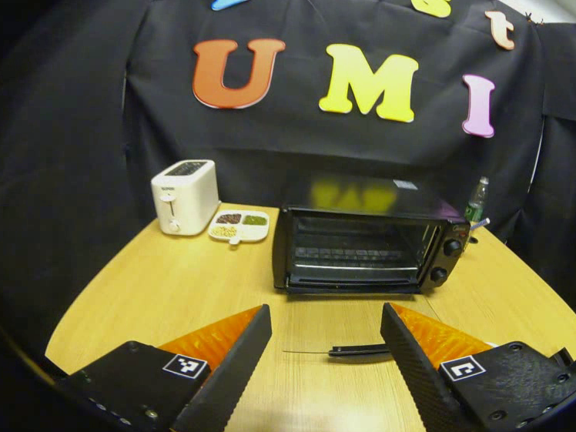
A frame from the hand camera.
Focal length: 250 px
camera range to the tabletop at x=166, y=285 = 40.4 centimetres
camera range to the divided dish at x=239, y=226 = 60.9 centimetres
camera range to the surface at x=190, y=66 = 62.5 centimetres
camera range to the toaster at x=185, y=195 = 51.7 centimetres
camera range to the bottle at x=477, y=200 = 56.4 centimetres
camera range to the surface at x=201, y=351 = 9.2 centimetres
